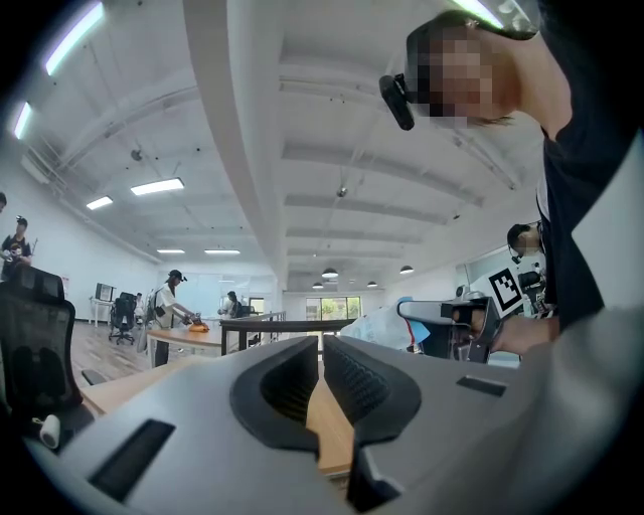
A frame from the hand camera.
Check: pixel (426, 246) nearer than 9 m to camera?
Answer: yes
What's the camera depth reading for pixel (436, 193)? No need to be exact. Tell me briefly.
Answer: Roughly 3.4 m from the viewpoint.
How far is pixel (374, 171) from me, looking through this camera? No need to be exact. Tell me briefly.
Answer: Roughly 2.6 m.
